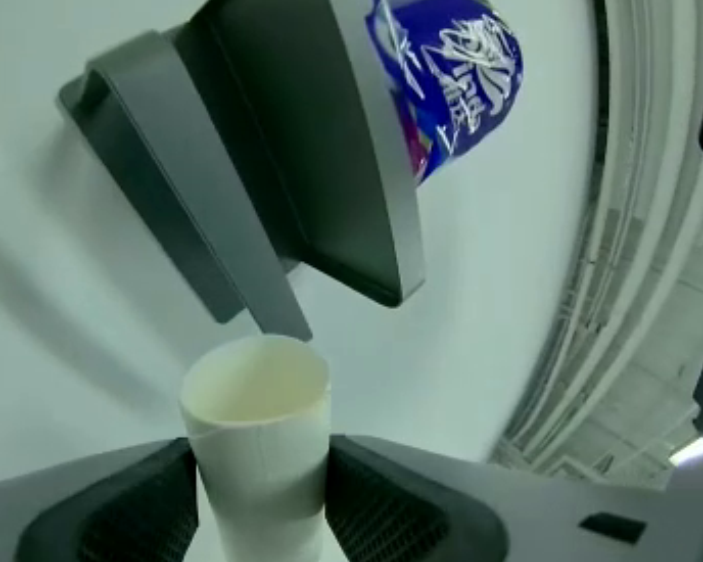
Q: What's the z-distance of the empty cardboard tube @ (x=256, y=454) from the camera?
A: 77 mm
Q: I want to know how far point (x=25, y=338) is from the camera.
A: 102 mm
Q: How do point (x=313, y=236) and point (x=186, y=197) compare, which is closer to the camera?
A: point (x=186, y=197)
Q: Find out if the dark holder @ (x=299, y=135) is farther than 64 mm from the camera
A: yes
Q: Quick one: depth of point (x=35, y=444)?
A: 116 mm
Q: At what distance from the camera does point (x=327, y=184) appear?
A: 151 mm
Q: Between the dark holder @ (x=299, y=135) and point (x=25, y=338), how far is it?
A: 180 mm
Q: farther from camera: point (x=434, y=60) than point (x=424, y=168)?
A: no
